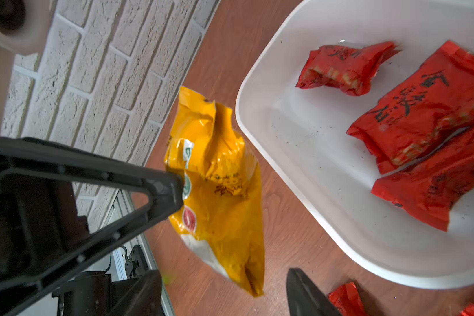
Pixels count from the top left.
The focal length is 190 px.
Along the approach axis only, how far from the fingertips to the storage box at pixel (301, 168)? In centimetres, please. 15.3 cm.
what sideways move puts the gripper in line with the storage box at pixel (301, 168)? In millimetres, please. Right: 92 mm.
